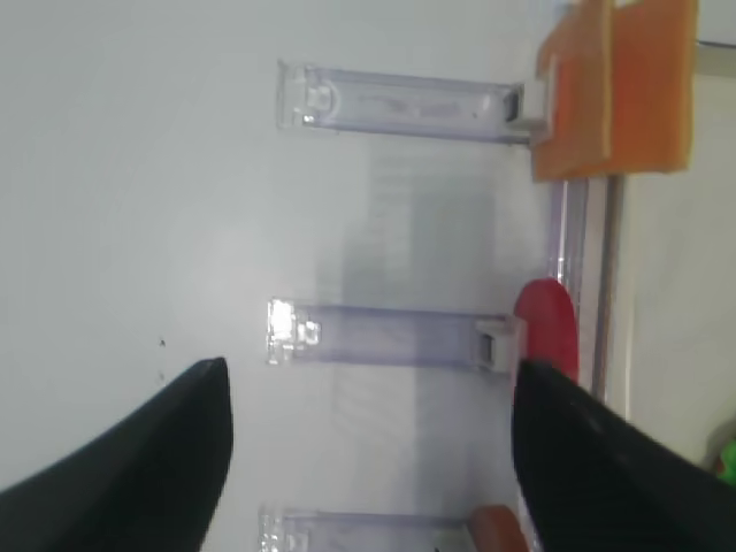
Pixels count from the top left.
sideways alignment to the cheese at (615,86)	111 mm to the right.
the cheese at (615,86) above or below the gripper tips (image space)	Above.
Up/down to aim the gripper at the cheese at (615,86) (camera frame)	Up.
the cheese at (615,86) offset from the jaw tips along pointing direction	159 mm.
